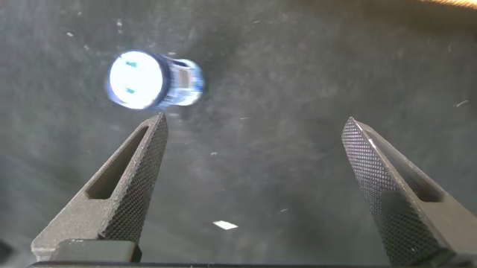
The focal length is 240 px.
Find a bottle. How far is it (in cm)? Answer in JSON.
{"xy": [154, 81], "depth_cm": 18.9}
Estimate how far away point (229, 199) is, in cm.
27.5
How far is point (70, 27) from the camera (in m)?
0.293
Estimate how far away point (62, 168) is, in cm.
34.1
